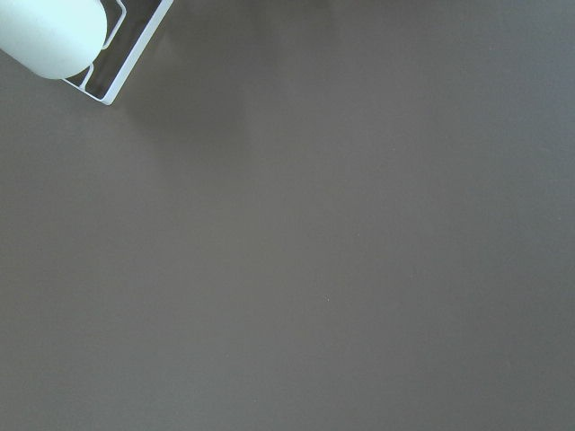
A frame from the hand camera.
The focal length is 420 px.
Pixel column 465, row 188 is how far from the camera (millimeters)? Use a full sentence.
The range from the camera to pixel column 465, row 188 is 365 millimeters.
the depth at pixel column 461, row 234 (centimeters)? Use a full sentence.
The camera sees pixel column 461, row 234 at a depth of 36.5 centimeters.
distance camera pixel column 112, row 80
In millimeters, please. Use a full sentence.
Pixel column 112, row 80 appears at a camera distance of 372 millimeters.
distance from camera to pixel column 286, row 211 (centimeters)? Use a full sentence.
From where the picture was taken, pixel column 286, row 211 is about 37.1 centimeters away.
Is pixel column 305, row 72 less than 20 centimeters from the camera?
No
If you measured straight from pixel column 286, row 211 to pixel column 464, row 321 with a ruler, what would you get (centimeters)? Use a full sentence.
Pixel column 464, row 321 lies at a distance from pixel column 286, row 211 of about 18.3 centimeters.
